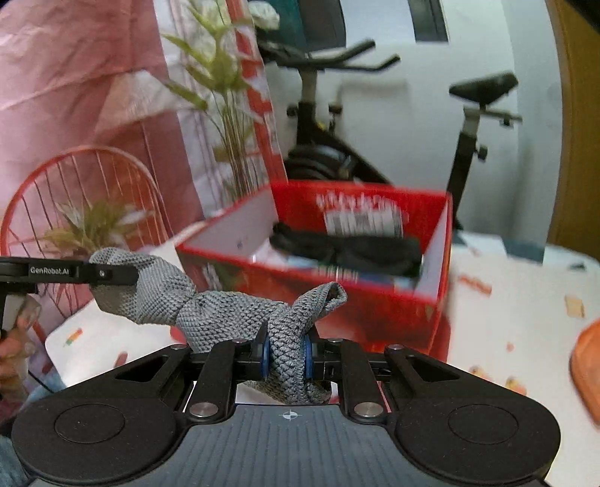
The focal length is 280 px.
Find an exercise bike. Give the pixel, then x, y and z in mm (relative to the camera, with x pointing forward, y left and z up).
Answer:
(469, 124), at (644, -556, 422)

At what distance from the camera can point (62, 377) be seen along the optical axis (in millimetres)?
317

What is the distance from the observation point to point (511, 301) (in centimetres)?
30.0

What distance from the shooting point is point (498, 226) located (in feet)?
3.214

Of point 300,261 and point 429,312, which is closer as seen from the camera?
point 429,312

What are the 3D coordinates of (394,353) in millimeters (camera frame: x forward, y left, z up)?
(84, -35, -30)

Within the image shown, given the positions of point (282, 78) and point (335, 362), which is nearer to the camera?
point (335, 362)

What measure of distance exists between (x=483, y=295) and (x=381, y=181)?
685 mm

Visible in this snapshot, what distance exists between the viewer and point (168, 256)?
0.587 meters

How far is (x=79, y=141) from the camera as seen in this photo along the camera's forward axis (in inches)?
15.78

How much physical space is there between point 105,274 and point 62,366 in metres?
0.325

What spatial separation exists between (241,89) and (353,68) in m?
0.509

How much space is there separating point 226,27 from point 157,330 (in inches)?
33.07

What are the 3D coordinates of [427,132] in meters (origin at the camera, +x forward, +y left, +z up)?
(0.952, -0.575, 0.530)

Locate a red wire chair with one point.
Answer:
[86, 199]

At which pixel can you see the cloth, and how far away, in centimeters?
(225, 311), 14.9 centimeters

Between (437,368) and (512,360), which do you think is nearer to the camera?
(437,368)

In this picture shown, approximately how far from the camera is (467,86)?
1.857ft

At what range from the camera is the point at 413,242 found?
34.5 centimetres

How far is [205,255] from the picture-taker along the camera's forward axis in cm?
30.0
